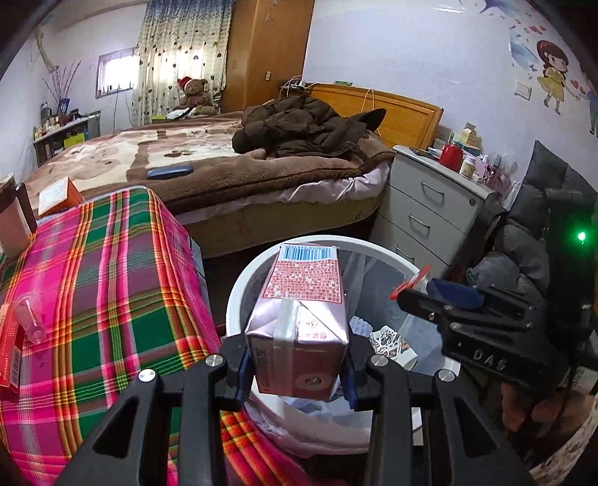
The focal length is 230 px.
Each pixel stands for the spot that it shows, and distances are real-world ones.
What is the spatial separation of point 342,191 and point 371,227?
0.949 ft

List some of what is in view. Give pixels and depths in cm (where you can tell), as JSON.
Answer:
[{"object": "red box", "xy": [9, 354]}, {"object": "pinkish drink carton", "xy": [299, 336], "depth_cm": 7.7}, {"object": "small clear cup", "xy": [31, 314]}, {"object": "white lined trash bin", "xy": [239, 283], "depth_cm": 21.2}, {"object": "grey drawer chest", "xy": [422, 209], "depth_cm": 72.8}, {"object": "bed", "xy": [224, 179], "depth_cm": 54.4}]

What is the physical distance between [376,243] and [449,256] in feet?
1.114

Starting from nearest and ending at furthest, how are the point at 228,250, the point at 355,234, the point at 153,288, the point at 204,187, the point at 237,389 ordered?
the point at 237,389 < the point at 153,288 < the point at 204,187 < the point at 228,250 < the point at 355,234

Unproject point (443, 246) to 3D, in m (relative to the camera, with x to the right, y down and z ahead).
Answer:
(0.528, -0.041, 0.696)

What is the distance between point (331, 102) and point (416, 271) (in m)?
1.580

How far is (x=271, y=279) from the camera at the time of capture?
0.105 meters

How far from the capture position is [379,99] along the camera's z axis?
1.052 metres

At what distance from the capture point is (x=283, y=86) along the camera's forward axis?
1571 millimetres

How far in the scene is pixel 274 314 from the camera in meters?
0.085

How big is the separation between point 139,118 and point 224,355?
269.7cm

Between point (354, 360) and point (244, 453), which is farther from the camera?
point (244, 453)

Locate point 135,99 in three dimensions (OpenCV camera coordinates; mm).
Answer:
(-1641, -1637, 1508)

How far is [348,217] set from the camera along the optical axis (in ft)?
2.760

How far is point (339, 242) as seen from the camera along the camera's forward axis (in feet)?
0.957

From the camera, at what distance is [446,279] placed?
0.705 meters

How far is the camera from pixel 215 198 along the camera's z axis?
0.538 m

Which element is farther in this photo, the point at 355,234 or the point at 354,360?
the point at 355,234
